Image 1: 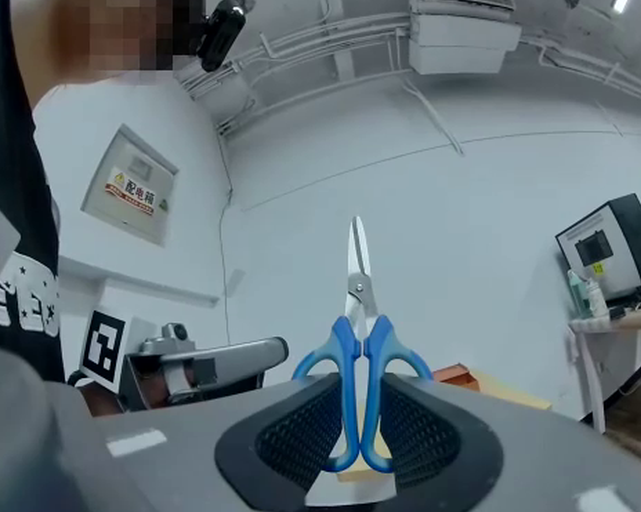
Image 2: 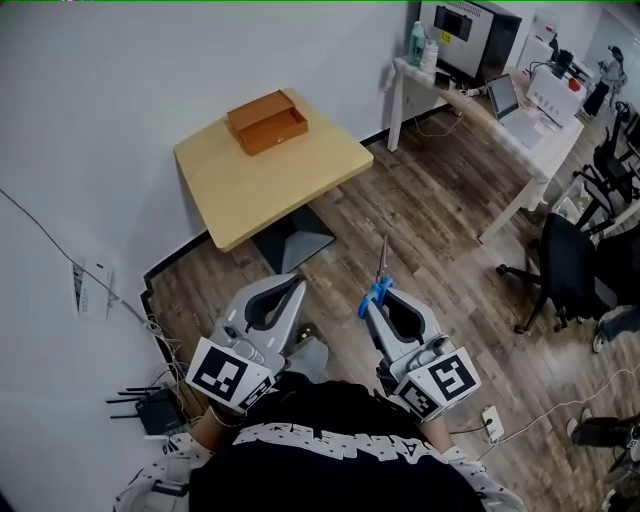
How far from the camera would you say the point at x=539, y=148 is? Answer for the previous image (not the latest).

104.0 centimetres

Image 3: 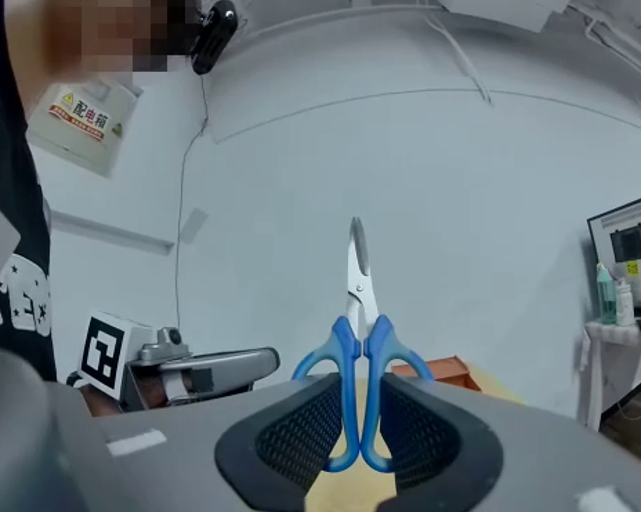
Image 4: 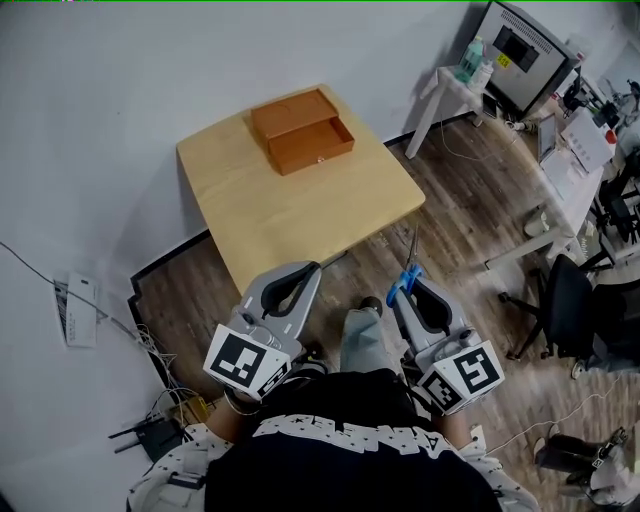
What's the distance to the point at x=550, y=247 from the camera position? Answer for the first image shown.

81.8 centimetres

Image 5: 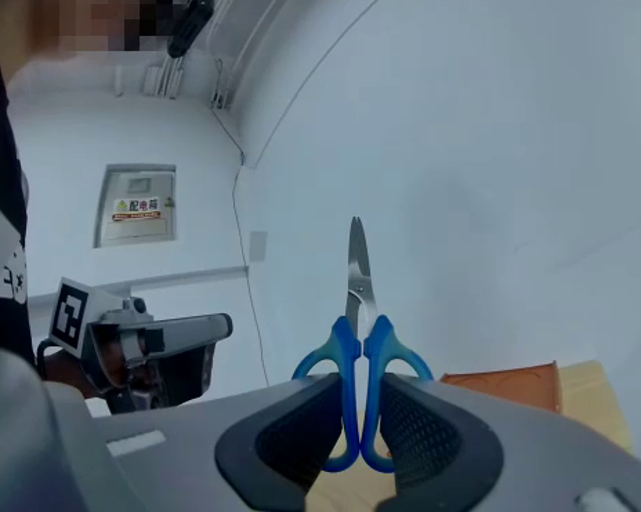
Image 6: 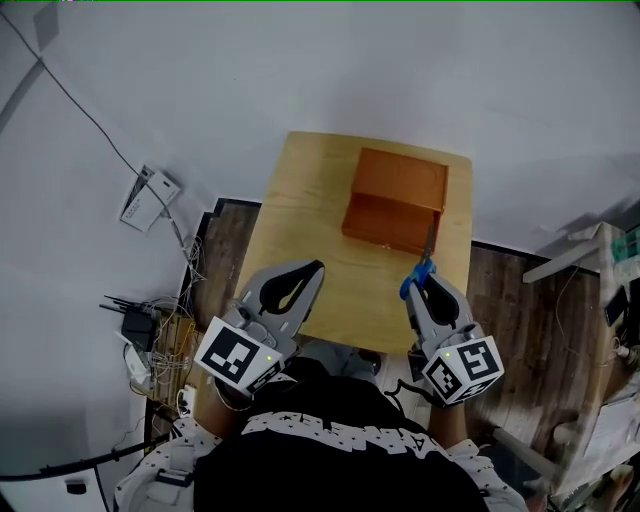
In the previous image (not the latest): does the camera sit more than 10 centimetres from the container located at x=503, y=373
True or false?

True

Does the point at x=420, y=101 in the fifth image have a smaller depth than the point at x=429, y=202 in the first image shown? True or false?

True

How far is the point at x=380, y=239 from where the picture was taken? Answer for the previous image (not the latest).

63.6 centimetres

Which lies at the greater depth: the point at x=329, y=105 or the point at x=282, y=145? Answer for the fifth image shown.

The point at x=282, y=145

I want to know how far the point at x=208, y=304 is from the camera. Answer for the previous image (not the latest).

113.3 centimetres

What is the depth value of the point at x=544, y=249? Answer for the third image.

63.5 centimetres

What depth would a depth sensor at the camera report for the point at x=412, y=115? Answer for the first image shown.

148.4 centimetres

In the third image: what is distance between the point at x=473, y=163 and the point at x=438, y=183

23.3 centimetres

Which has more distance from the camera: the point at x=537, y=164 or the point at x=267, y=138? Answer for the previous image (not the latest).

The point at x=267, y=138

